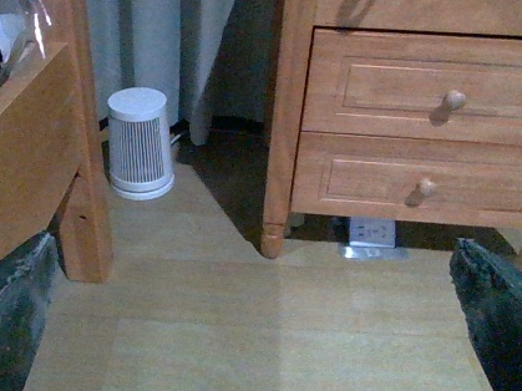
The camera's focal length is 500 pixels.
Prompt: Splitting the image down the middle and listing items per half, on which half's list, right or left, does the white power strip not appear?
Response: left

Prompt: To push the white power strip out of the shot without it ever being centred, should the camera turn left or right?
Response: left

